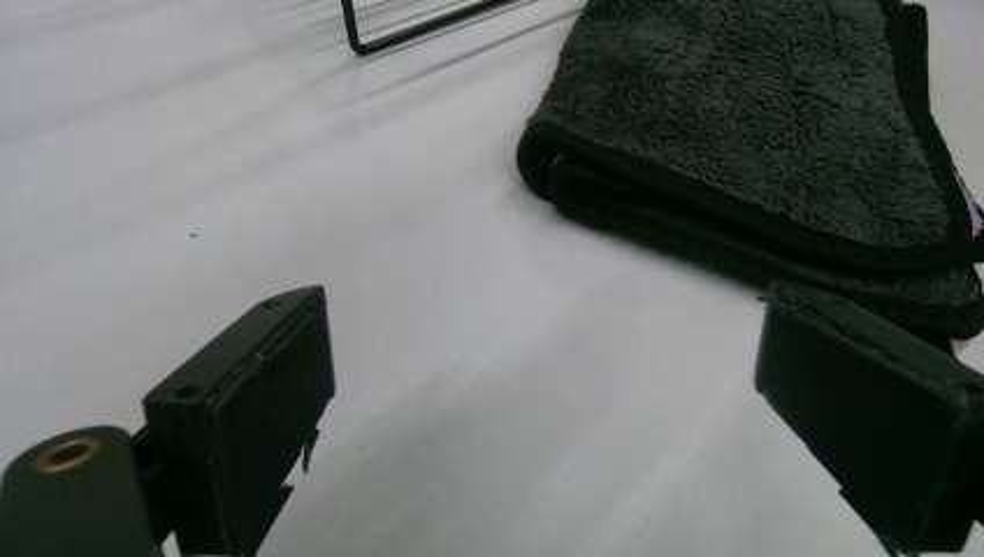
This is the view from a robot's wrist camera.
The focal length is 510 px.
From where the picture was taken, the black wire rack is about 23.4 cm away.
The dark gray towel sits 17.7 cm from the camera.
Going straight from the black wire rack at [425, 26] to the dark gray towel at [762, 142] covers 15.5 cm.
